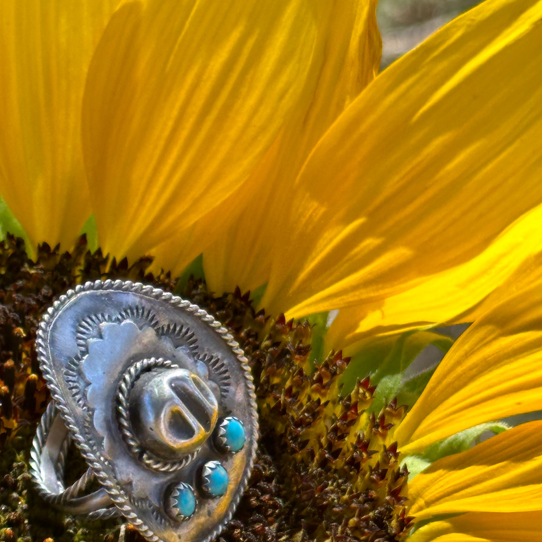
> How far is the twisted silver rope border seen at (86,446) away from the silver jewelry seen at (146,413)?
0.3 inches
